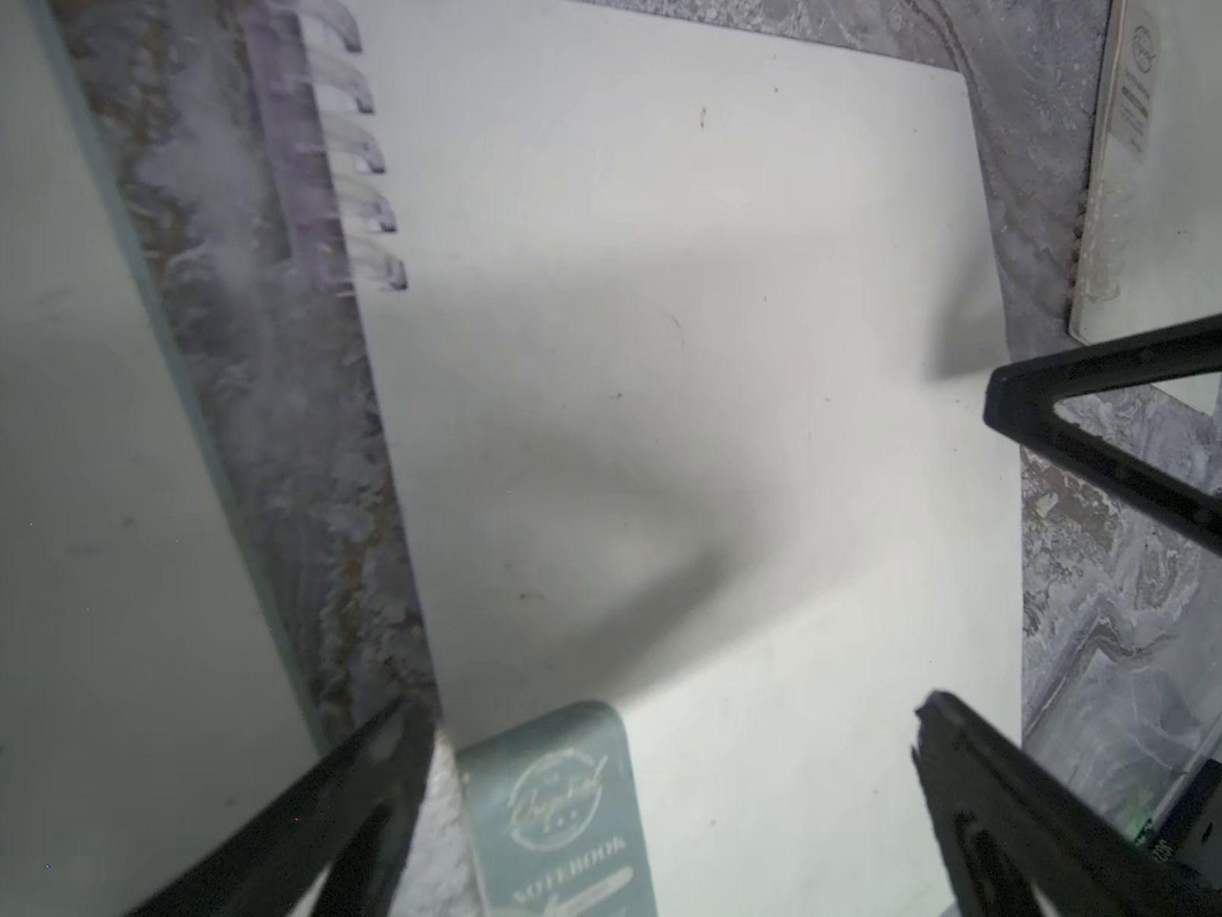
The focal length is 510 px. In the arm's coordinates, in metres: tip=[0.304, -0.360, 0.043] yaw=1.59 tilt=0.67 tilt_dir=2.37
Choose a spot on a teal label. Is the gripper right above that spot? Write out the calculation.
Teal label: pixel (544, 778)
Where the gripper would land: (617, 659)
Error right in the image ≈ -0.016 m
Error up in the image ≈ -0.023 m
Image right, in the arm's axes = (cos(yaw), sin(yaw)) = (cos(1.59), sin(1.59)) = (-0.019, 1.000)
Image up, in the arm's axes = (-sin(yaw), cos(yaw)) = (-1.000, -0.019)
Move = error right · image right + error up · image up = -0.016 · (-0.019, 1.000) + (-0.023) · (-1.000, -0.019) = (0.023, -0.016) m
Target = tip + move = (0.304, -0.360) + (0.023, -0.016) = (0.327, -0.376) m
Length of the move = √(0.023² + (-0.016)²) = 0.028 m
Lined up (within 0.02 m)? 0.028 ≥ 0.02, so no
